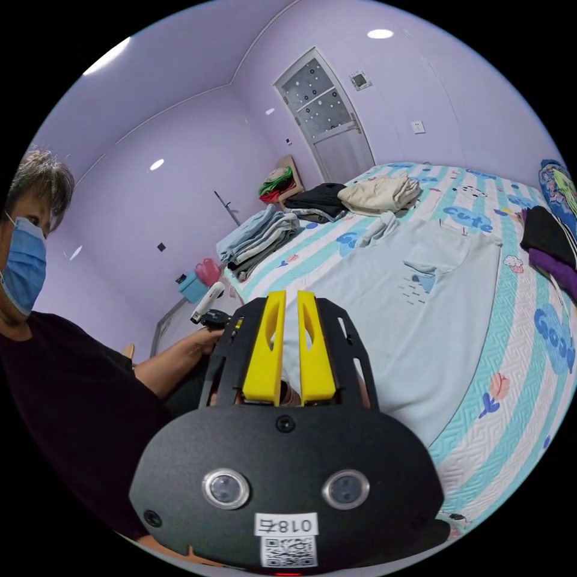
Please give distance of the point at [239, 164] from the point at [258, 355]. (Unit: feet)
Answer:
The distance is about 10.0 feet.
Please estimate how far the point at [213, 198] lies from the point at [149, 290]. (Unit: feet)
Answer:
Around 5.9 feet, point to point.
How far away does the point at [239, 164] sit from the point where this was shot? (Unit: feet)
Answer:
It's roughly 7.1 feet from the lens.
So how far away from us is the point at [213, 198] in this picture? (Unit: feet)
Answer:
Looks like 7.2 feet.
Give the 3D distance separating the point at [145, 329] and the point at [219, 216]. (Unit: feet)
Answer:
That's roughly 7.2 feet.
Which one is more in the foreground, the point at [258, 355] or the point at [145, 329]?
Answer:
The point at [258, 355], I think.
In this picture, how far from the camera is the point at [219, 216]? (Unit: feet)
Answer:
Maybe 7.8 feet.
